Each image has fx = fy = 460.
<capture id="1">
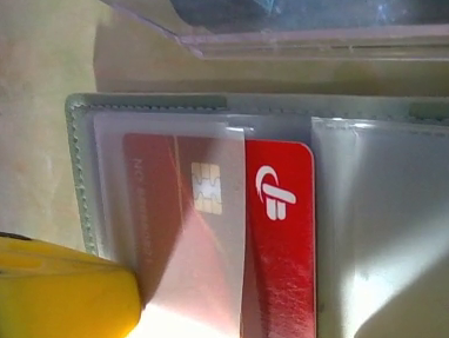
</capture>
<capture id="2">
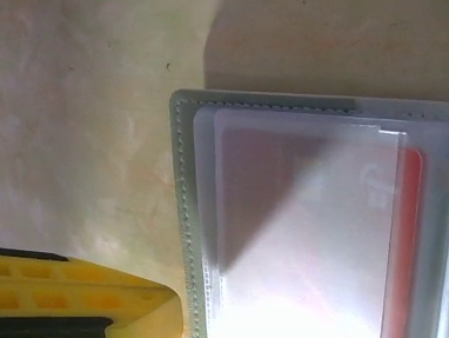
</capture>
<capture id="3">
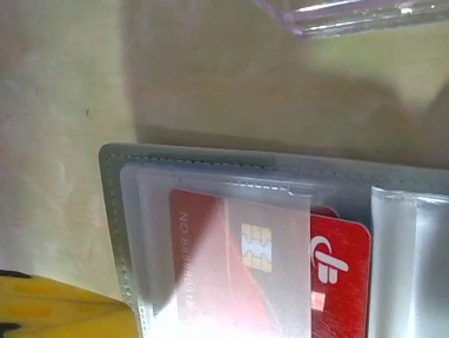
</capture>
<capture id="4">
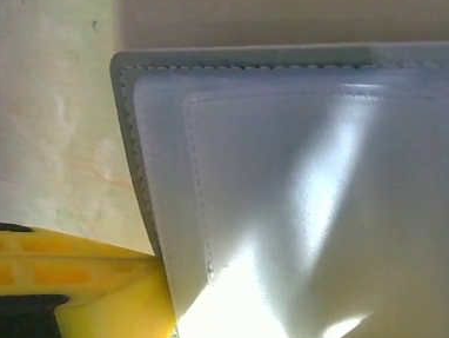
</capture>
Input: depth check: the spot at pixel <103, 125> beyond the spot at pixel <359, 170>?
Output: Yes.
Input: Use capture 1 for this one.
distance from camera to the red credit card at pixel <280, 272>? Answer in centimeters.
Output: Approximately 9.1cm.
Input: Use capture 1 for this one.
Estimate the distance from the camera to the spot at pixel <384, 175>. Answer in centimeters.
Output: Approximately 7.6cm.
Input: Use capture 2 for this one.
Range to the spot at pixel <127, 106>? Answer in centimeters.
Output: Approximately 16.6cm.
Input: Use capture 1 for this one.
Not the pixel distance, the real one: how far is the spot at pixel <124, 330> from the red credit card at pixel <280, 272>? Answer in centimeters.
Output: Approximately 4.9cm.
